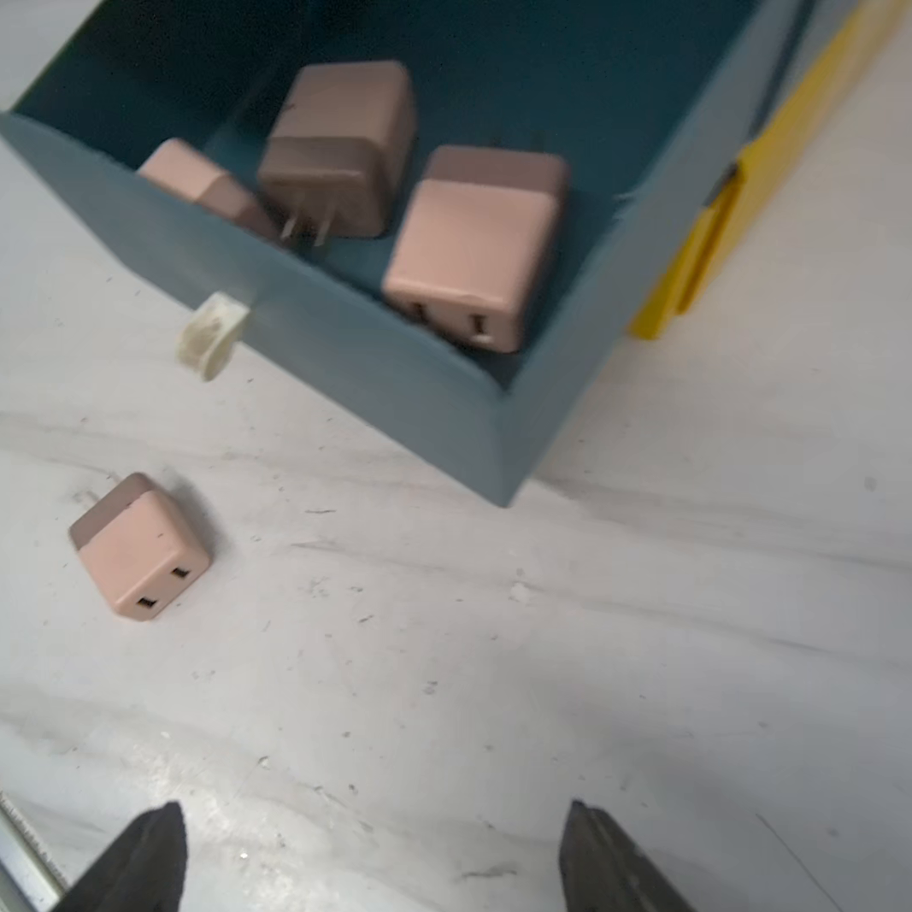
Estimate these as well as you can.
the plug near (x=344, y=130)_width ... 0.04 m
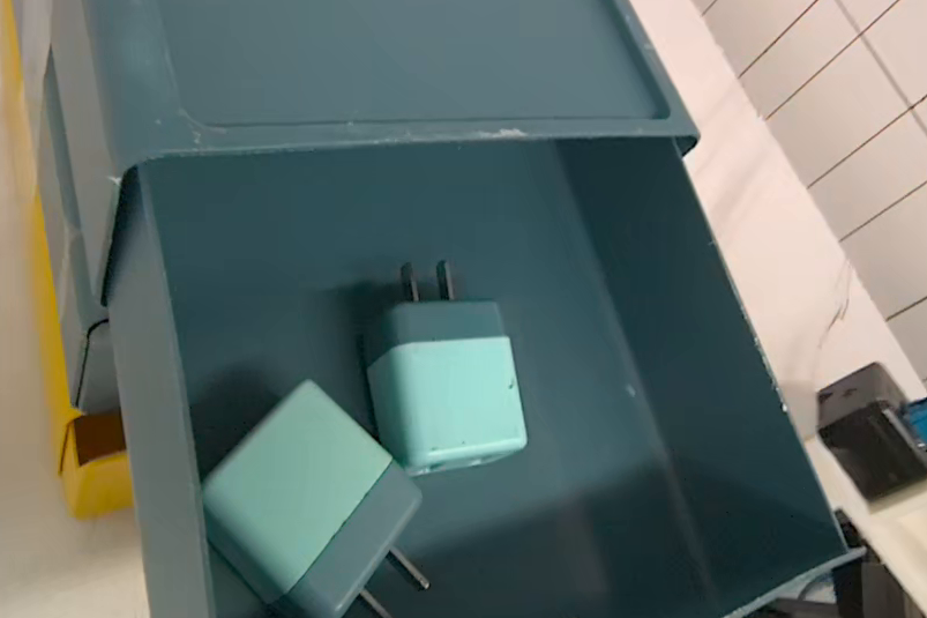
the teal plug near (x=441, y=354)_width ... 0.04 m
